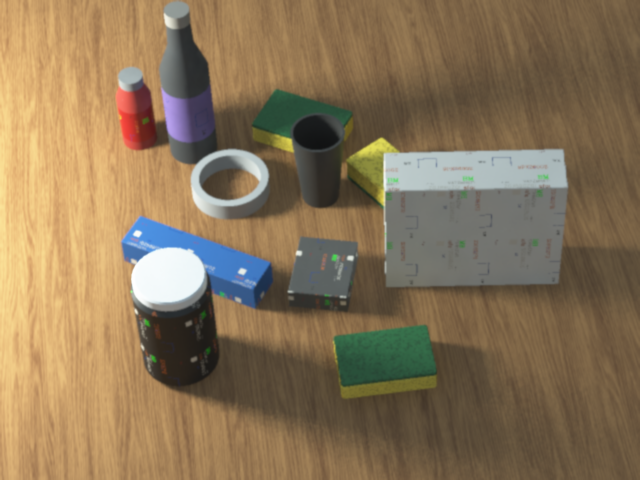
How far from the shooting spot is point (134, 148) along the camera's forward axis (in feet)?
7.402

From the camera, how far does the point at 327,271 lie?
6.819ft

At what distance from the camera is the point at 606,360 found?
2.013m

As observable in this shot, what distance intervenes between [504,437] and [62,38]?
86.3cm

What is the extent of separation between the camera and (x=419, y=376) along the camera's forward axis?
197.5 cm

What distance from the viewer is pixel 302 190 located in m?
2.174

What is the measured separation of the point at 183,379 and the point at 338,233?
0.945ft

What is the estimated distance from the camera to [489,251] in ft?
6.711

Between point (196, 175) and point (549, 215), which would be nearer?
point (549, 215)

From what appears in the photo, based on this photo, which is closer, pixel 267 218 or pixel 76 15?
pixel 267 218

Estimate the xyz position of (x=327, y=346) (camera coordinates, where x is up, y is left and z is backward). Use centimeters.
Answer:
(-12.2, -0.9, -204.0)

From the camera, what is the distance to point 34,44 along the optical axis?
2.396m

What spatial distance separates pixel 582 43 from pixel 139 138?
1.972 ft

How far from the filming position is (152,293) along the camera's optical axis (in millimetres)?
1908

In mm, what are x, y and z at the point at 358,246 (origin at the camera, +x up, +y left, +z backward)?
(-8, -46, -2139)

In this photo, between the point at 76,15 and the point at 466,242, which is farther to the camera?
the point at 76,15

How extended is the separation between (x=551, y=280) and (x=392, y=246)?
197 millimetres
